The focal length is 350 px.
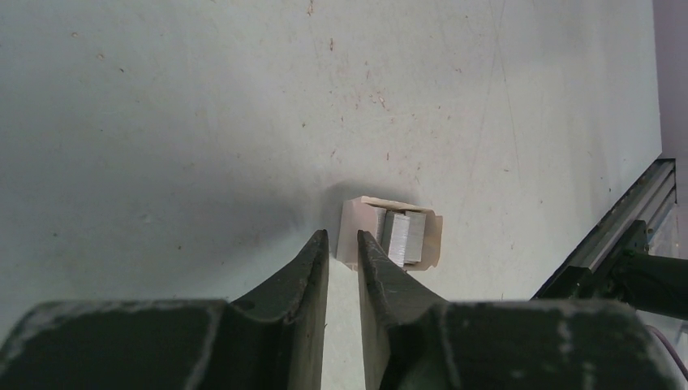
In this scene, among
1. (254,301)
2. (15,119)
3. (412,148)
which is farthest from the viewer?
(412,148)

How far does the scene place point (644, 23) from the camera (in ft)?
1.523

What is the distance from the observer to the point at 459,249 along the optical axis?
229 mm

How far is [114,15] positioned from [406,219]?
0.144 m

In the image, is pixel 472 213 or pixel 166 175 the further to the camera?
pixel 472 213

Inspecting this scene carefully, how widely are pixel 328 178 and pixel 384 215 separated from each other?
35mm

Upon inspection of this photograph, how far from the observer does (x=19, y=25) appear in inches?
3.93

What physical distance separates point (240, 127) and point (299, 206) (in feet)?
0.138

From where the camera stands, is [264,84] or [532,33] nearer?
[264,84]

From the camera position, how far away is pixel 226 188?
5.37 inches

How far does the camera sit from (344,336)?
0.567ft

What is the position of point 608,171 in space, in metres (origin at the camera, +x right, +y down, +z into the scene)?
(0.301, -0.028, 0.395)

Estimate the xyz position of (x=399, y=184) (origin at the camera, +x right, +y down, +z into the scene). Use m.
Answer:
(0.030, -0.007, 0.194)

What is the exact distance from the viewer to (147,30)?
4.68 inches

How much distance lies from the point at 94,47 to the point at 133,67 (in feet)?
0.037

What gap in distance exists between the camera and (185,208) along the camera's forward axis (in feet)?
0.418

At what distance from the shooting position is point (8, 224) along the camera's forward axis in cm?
9.9
